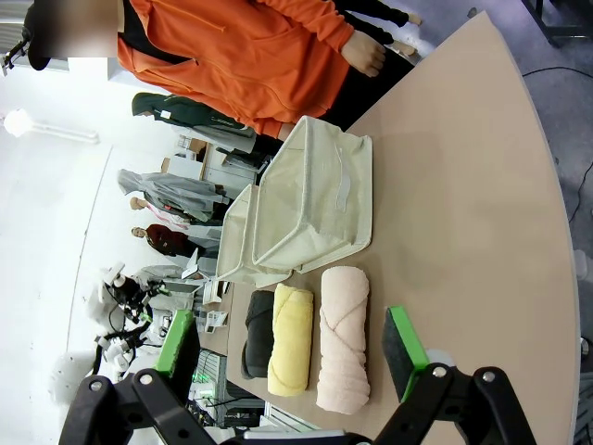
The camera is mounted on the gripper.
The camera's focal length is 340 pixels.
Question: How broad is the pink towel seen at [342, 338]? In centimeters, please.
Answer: 6.8 centimeters

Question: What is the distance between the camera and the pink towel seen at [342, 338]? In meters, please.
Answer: 0.459 meters

